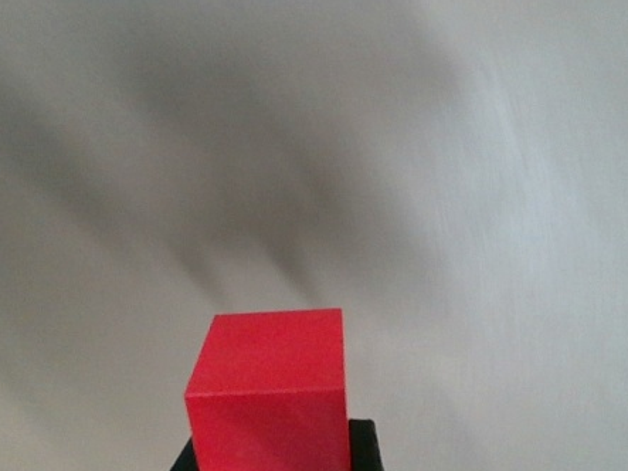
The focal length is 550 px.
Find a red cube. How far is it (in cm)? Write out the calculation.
Location: (265, 395)
Edge pixels: (189, 414), (345, 406)
Size in the image = √((345 - 189)² + (414 - 406)²) = 156 px
Physical size ≈ 3.4 cm
Depth = focal length × physical size / size in the image = 550 × 3.4 / 156 = 12.0 cm
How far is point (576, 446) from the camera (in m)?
0.24
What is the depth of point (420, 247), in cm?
22.3
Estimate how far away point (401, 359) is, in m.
0.24
